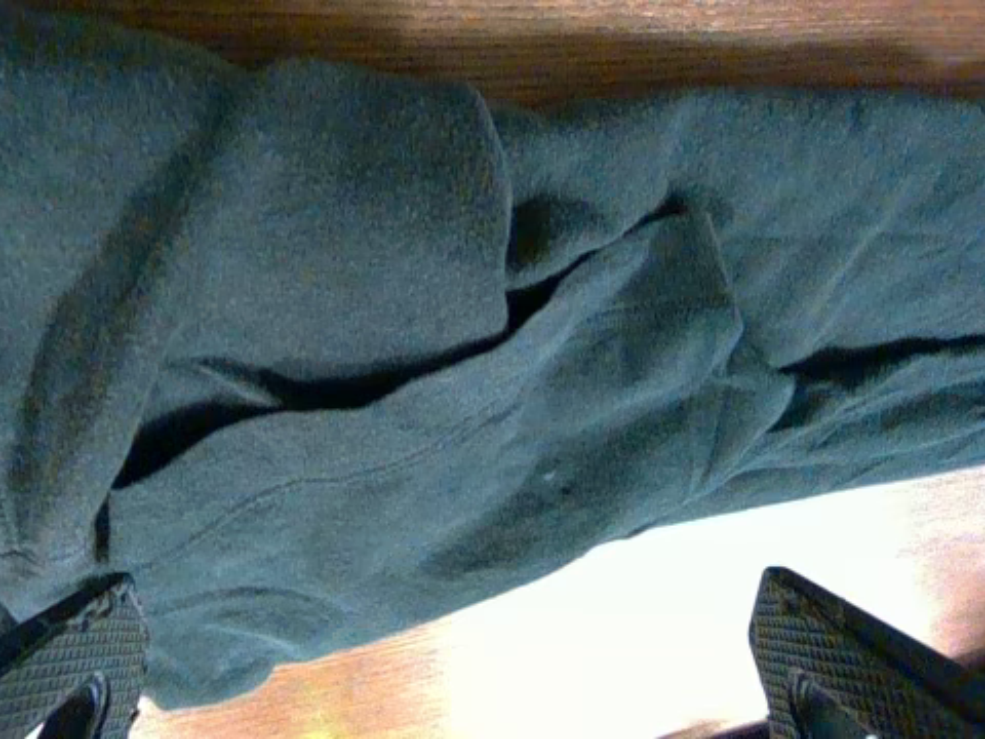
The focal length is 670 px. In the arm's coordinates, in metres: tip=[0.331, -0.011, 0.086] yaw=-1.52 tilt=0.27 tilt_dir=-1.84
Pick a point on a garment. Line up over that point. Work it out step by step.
Garment: pixel (298, 337)
Spot straight below the gripper: (369, 355)
Gap right in the image ≈ -0.016 m
Gap up in the image ≈ 0.006 m
Image right, in the arm's axes = (cos(yaw), sin(yaw)) = (cos(-1.52), sin(-1.52)) = (0.051, -0.999)
Image up, in the arm's axes = (-sin(yaw), cos(yaw)) = (0.999, 0.051)
Move = gap right × image right + gap up × image up = -0.016 × (0.051, -0.999) + 0.006 × (0.999, 0.051) = (0.005, 0.016) m
New position = tip + move = (0.331, -0.011) + (0.005, 0.016) = (0.336, 0.005) m
Length of the move = √(0.005² + 0.016²) = 0.017 m
Lined up before moving (within 0.02 m)? 0.017 < 0.02, so yes
